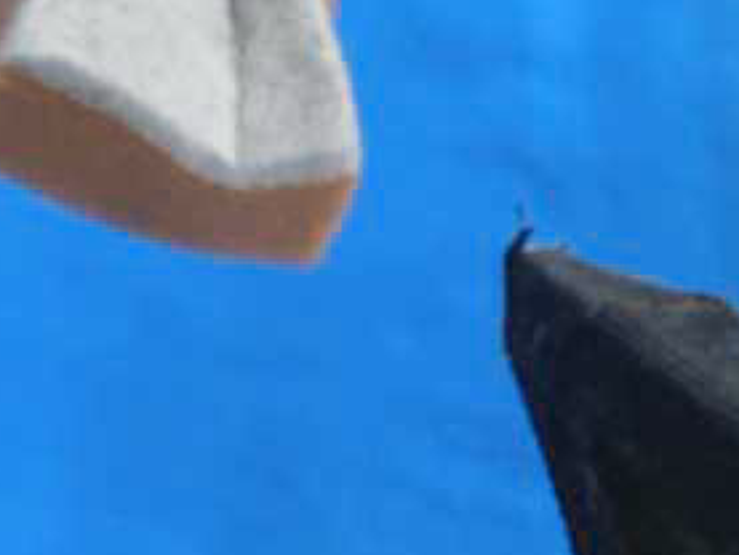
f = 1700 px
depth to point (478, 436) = 343 mm
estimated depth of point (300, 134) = 197 mm
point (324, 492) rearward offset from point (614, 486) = 189 mm
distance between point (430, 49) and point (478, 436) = 91 mm
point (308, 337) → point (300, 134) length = 152 mm
